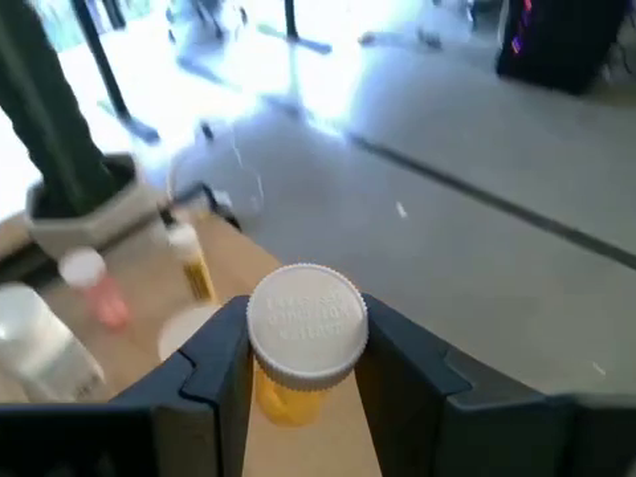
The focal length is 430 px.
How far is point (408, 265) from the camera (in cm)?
155.9
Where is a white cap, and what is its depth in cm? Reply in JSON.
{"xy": [306, 310], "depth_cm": 9.0}
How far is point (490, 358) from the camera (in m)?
1.284
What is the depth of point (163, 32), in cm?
339.7
